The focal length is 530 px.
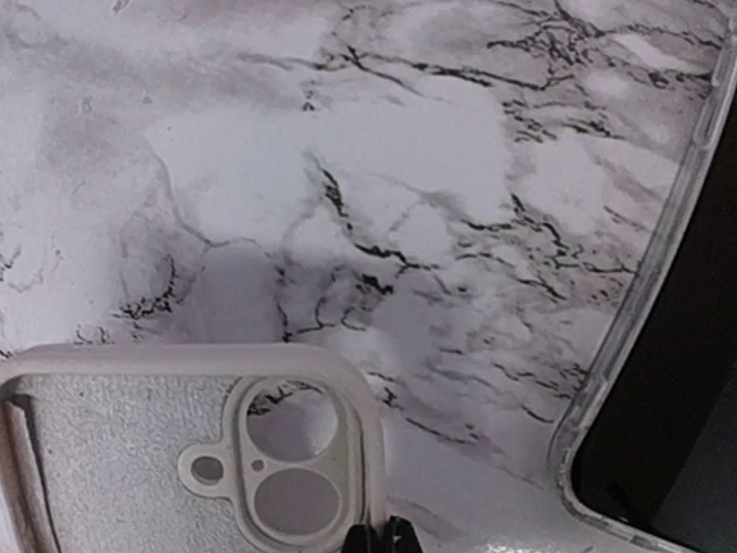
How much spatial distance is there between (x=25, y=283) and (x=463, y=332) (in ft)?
0.377

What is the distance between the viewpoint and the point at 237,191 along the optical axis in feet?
0.371

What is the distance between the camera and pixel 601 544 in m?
0.104

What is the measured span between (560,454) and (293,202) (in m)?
0.080

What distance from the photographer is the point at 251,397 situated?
0.104m

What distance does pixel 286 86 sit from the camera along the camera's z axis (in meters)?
0.111

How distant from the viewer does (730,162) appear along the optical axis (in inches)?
3.53

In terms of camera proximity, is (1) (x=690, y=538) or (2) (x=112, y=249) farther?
(2) (x=112, y=249)

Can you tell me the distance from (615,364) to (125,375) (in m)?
0.102

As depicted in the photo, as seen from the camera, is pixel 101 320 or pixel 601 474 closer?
pixel 601 474

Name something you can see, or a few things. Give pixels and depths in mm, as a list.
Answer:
- whitish phone case (157, 509): 103 mm

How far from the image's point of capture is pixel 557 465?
0.105 metres

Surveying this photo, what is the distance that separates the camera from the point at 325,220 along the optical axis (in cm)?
11.0

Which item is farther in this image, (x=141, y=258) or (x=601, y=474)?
(x=141, y=258)

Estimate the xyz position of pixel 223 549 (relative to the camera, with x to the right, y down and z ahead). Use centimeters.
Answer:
(-3.3, 6.1, 10.4)

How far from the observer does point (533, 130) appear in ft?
0.340

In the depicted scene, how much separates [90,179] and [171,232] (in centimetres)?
2.9

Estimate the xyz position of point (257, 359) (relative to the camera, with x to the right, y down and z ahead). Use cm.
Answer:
(-2.2, 1.7, 10.3)
